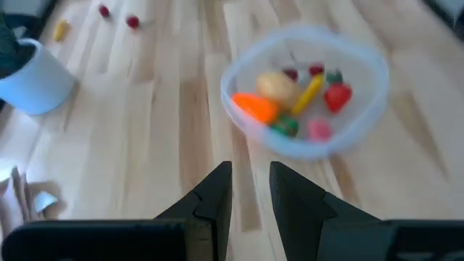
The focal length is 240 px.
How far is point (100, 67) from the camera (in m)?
0.425
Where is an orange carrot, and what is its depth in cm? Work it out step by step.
Position in the image: (255, 107)
Edge pixels: (232, 96), (277, 117)
Span in the image = sqrt((277 - 232)**2 + (117 - 96)**2) = 50 px
Real span ~ 6.2 cm
Depth = focal length * real span / span in the image = 240 * 6.2 / 50 = 29.8 cm
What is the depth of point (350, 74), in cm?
32.8
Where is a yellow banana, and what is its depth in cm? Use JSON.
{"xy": [308, 91], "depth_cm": 29.9}
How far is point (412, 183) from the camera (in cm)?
24.1
